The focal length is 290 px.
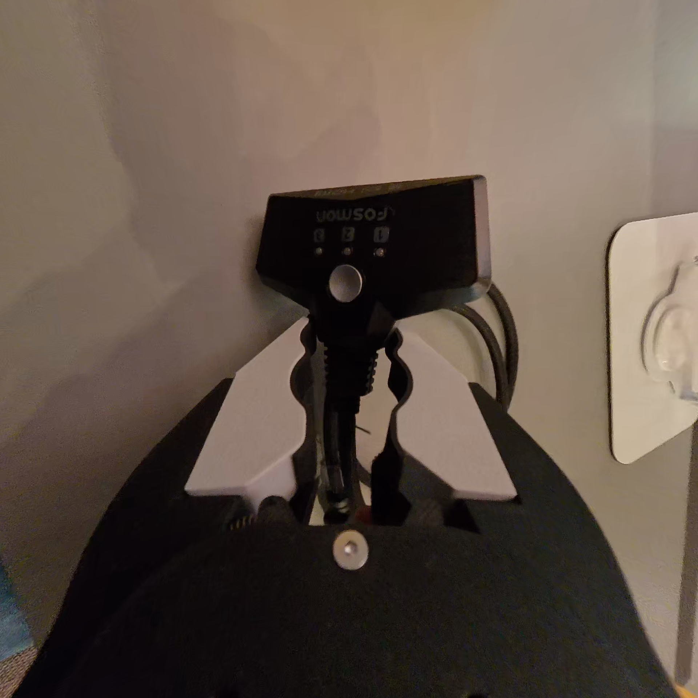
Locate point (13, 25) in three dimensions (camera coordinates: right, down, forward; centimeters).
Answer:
(-12.1, -11.7, 10.6)

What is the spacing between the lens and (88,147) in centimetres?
11.7

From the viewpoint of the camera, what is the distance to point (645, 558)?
0.331 meters

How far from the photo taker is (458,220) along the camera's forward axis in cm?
9.8

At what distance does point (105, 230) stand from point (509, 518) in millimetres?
170

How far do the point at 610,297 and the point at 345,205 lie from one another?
0.869ft

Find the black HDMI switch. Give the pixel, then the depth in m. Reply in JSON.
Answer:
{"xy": [372, 241], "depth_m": 0.111}

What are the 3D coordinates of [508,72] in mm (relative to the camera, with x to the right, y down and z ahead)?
(103, -179, 190)

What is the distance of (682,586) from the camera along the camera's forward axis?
1.237 feet

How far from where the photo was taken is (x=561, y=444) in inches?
9.95

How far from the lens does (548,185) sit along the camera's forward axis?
8.45 inches

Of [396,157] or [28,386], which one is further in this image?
[396,157]

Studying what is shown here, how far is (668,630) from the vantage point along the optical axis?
375mm

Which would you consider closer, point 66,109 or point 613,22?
point 66,109

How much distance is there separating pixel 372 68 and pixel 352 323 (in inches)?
5.74

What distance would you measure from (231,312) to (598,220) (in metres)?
0.291

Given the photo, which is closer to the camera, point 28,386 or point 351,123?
point 28,386

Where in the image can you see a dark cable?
[512, 340]

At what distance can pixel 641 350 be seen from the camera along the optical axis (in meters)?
0.276
